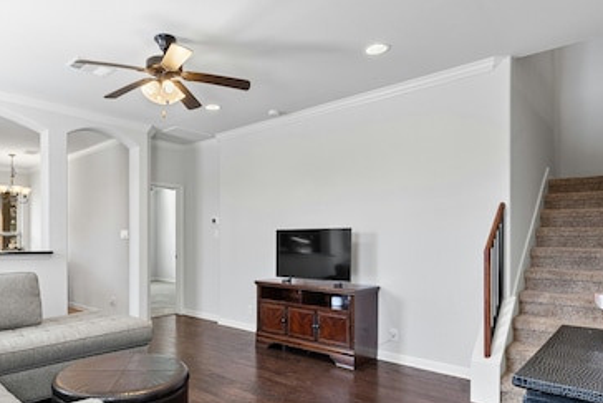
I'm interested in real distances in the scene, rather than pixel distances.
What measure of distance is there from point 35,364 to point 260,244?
3.40 metres

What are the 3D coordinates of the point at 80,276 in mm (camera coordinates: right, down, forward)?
(-3766, 1263, 7024)

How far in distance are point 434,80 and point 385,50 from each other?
87cm

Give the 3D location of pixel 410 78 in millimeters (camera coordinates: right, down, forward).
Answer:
(940, -1101, 4527)

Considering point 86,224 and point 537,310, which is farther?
point 86,224

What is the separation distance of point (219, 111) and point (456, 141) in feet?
8.26

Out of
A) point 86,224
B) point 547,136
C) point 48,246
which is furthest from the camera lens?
point 86,224

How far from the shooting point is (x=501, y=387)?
11.3 ft

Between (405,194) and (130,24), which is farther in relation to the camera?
(405,194)

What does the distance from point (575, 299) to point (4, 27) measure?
477cm

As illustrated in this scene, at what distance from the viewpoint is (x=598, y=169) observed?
5993mm

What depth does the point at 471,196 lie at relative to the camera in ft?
14.1

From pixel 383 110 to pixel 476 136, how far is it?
96 centimetres

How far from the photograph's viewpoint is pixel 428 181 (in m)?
4.56

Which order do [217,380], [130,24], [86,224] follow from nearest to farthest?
[130,24], [217,380], [86,224]

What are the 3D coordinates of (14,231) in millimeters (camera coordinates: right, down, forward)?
(-5978, 603, 8437)

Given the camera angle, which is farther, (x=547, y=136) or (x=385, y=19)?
(x=547, y=136)

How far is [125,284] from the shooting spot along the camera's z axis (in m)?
6.07

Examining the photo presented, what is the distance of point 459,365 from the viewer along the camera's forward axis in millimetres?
4178

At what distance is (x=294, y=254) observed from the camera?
5070 mm

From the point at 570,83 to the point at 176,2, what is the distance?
204 inches

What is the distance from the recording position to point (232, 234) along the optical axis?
6187 millimetres

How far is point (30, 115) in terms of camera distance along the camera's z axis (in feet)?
14.4
